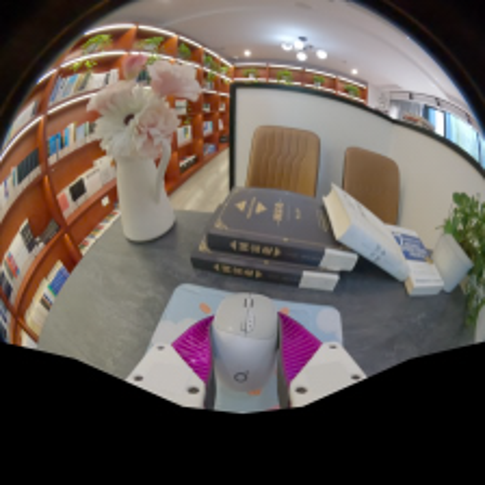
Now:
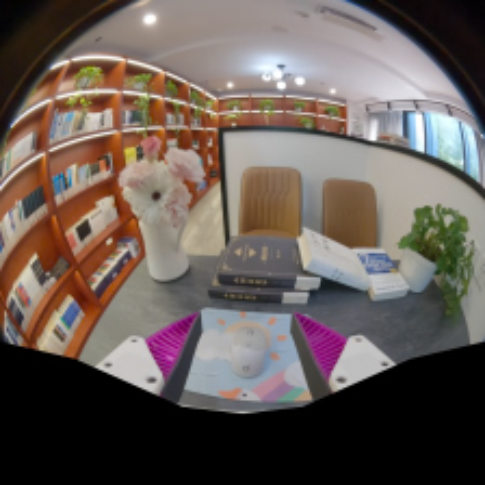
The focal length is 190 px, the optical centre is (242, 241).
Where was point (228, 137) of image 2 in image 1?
[241, 93]
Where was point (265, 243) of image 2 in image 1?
[279, 198]
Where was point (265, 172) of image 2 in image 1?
[280, 131]
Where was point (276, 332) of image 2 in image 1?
hidden
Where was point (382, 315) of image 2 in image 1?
[417, 315]
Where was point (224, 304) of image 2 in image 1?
[212, 280]
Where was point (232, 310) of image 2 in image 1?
[224, 291]
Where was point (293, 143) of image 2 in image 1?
[313, 107]
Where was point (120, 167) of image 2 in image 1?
hidden
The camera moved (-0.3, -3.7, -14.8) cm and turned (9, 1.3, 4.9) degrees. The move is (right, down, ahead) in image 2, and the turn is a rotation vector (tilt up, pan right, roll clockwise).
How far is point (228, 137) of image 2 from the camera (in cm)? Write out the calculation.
In image 1: (241, 93)
Lens distortion: too large to triangulate
Depth by eye ~ 121.2 cm
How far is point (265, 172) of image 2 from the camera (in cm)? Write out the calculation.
In image 1: (280, 131)
Lens distortion: too large to triangulate
Depth by eye ~ 118.5 cm
